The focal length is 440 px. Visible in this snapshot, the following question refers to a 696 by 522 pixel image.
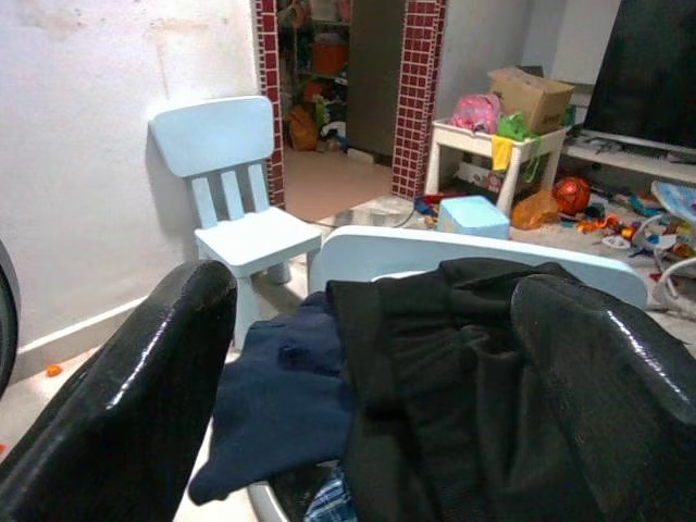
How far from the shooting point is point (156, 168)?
1234 millimetres

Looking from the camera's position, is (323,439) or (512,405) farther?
(323,439)

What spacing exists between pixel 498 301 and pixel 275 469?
20.2 cm

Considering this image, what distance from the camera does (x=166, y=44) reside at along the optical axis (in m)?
1.15

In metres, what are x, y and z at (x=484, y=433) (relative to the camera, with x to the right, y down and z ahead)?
(0.078, 0.101, 0.255)

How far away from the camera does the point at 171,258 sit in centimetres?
135.9

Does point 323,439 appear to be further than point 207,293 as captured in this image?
Yes

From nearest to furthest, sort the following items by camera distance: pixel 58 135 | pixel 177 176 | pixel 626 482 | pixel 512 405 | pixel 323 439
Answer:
1. pixel 626 482
2. pixel 512 405
3. pixel 323 439
4. pixel 58 135
5. pixel 177 176

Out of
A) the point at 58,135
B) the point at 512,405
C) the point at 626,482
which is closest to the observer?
the point at 626,482

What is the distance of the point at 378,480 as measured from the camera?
0.28 m

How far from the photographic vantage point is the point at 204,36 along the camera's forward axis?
3.969ft

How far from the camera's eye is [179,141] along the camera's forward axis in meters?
1.21

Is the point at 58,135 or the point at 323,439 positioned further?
the point at 58,135

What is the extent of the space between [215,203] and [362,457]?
118.8 centimetres

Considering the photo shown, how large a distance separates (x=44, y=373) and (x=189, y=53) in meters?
0.95

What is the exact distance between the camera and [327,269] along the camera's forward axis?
1.849 feet

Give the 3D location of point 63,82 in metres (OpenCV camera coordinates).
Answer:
(-0.665, -0.411, 1.017)

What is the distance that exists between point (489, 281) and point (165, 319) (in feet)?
0.93

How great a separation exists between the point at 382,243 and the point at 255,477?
0.999 feet

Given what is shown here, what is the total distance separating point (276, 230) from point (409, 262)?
0.85 meters

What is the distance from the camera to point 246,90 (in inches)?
53.16

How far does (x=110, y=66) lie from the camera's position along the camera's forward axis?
107.2 cm

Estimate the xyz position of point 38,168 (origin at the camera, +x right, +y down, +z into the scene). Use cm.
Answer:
(-73.7, -21.6, 103.6)
